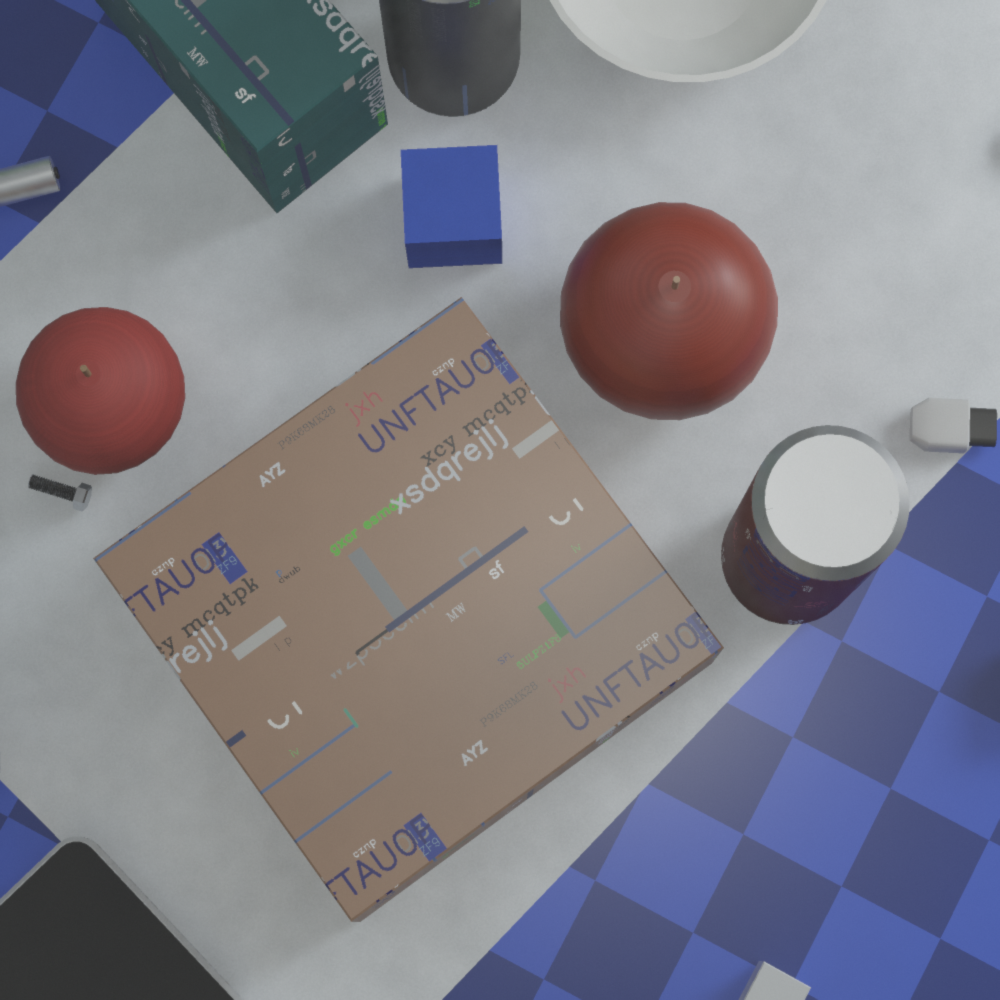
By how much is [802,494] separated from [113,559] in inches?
10.00

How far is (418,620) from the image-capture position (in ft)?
3.02

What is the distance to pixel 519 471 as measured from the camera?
92.8cm

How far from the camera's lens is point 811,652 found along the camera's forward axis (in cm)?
97.5

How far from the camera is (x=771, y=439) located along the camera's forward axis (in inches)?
38.93

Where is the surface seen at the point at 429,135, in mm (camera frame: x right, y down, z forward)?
(-28, -145, 1010)

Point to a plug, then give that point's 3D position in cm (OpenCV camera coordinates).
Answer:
(951, 425), at (17.4, -2.9, 97.8)

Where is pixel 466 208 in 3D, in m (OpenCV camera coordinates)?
(-0.013, -0.111, 0.966)

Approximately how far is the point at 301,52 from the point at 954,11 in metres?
0.27

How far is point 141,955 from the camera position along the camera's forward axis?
94.9 centimetres

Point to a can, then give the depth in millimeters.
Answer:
[814,524], 847 millimeters

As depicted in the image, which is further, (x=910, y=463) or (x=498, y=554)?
(x=910, y=463)

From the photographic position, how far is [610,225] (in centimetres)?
94.4

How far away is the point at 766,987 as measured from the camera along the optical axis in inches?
36.82

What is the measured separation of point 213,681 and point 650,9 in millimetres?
324

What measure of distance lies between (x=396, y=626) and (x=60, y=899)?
168 mm

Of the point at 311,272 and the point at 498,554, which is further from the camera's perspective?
the point at 311,272

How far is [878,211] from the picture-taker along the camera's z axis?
1004mm
